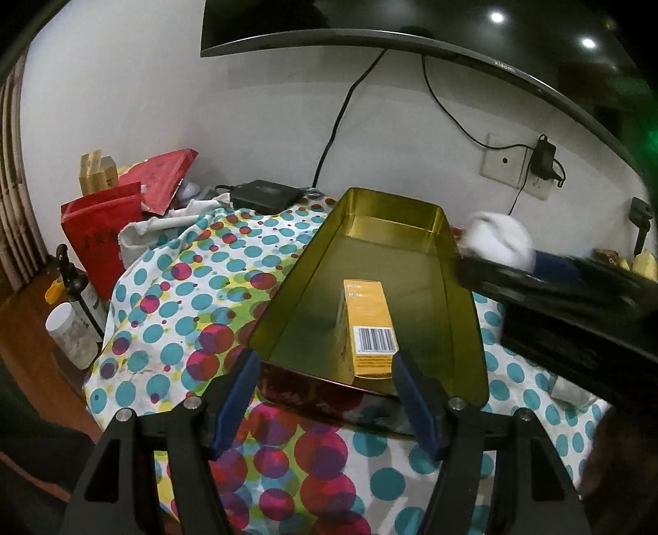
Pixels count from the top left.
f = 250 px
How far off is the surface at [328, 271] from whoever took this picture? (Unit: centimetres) approximately 29.1 centimetres
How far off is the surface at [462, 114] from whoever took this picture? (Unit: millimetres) approximately 318 millimetres
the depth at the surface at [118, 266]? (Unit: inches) approximately 12.0 inches
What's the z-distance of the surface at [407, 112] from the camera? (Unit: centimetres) approximately 34.9 centimetres
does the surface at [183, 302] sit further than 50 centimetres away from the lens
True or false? false
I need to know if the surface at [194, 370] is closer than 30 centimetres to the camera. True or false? true
